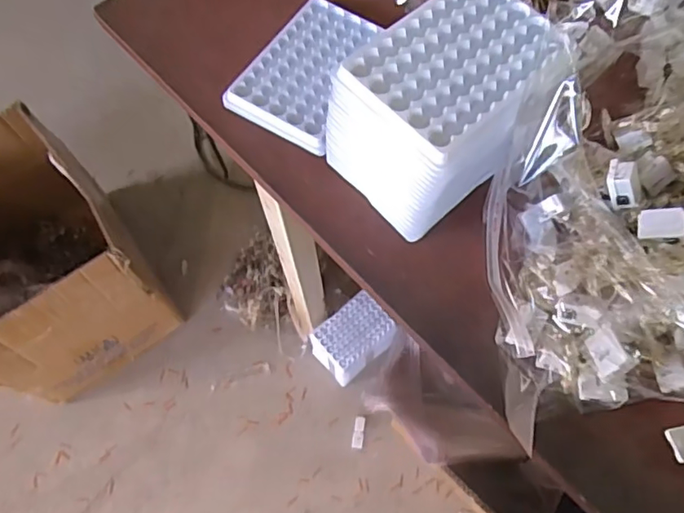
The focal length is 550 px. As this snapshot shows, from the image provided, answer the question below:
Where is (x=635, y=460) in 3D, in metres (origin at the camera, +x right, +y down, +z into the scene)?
(0.180, 0.125, 0.325)

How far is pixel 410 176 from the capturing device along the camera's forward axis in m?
0.33

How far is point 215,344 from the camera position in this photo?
1098mm

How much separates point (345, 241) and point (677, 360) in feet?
0.73

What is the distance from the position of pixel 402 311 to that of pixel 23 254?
1.04 meters

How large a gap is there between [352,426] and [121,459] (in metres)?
0.42

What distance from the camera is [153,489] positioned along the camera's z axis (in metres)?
1.00

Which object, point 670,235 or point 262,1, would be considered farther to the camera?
point 262,1

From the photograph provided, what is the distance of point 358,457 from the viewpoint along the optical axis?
1.00 meters

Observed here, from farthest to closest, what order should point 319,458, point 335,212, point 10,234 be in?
point 10,234 > point 319,458 > point 335,212

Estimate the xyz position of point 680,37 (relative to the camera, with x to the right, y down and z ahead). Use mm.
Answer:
(279, -180, 435)

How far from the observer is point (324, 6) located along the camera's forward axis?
46.6 centimetres

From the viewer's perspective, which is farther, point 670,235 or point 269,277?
point 269,277

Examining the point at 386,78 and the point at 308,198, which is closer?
the point at 386,78

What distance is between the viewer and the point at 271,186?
40.9 centimetres

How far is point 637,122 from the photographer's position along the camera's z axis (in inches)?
12.49

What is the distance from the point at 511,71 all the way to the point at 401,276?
5.84 inches

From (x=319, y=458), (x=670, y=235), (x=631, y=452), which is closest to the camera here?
(x=670, y=235)

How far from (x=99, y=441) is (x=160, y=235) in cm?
42.6

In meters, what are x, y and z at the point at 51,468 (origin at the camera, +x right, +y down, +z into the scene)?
(-0.512, 0.377, 1.019)

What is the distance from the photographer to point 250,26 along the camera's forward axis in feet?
1.59

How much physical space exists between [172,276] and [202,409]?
28.9 cm

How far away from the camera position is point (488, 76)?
323 mm
